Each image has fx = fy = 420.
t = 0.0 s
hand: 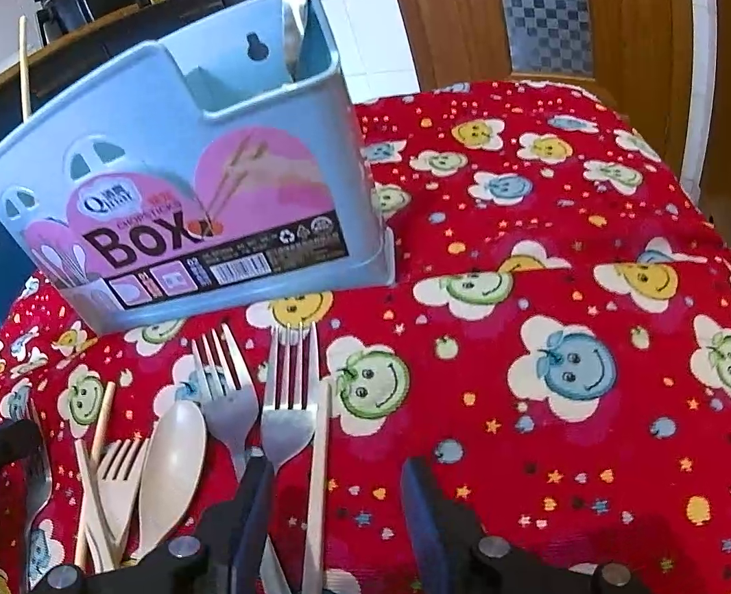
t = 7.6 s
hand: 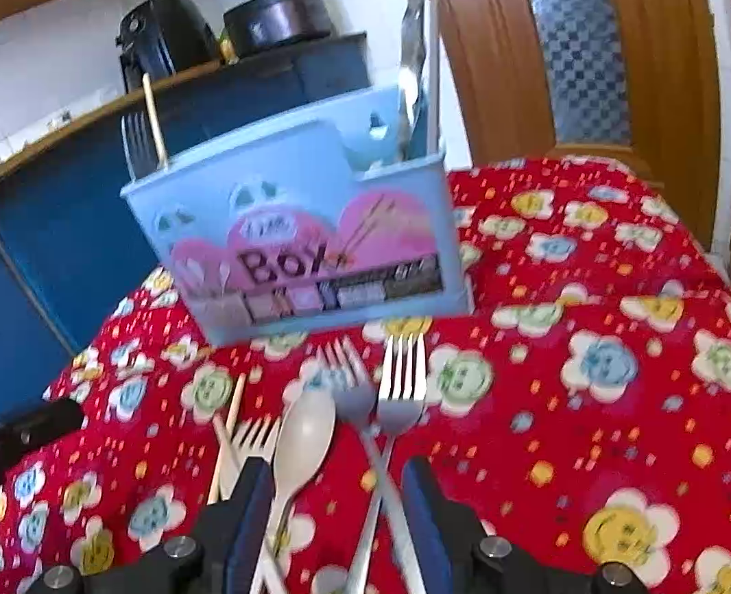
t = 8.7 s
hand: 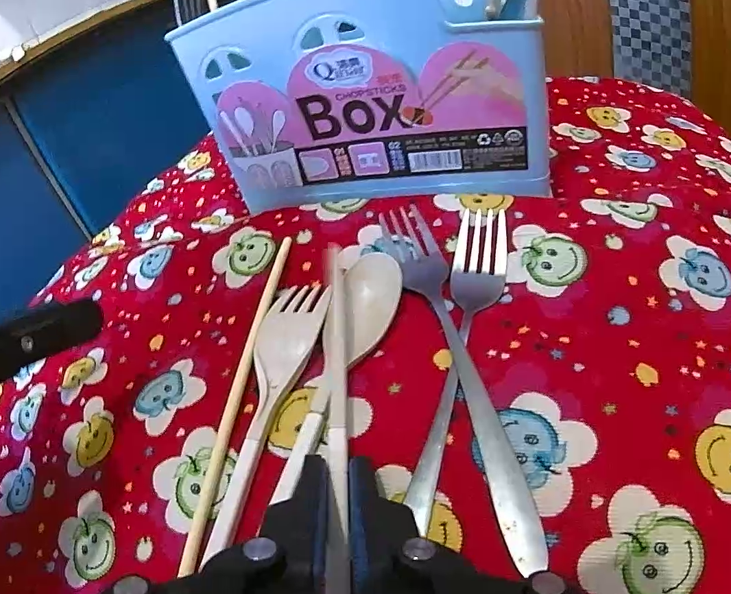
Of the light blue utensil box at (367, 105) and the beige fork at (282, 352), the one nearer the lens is the beige fork.
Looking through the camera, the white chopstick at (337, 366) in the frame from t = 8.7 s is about 14.9 cm away.
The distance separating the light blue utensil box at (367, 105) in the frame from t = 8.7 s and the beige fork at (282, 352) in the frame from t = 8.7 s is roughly 12.5 cm.
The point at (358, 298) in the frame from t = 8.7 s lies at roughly 17.3 cm from the camera.
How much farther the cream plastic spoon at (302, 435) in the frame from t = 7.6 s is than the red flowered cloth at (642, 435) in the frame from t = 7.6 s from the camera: 5.2 cm.
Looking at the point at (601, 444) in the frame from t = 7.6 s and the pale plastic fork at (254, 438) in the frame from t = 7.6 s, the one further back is the pale plastic fork at (254, 438) in the frame from t = 7.6 s.
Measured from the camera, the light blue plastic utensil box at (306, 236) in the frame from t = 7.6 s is 22.1 cm away.
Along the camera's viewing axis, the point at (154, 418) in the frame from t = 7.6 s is 24.2 cm out.
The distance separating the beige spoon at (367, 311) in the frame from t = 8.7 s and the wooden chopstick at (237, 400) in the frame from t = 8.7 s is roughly 6.2 cm.
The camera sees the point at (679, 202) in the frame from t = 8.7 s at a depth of 18.8 cm.
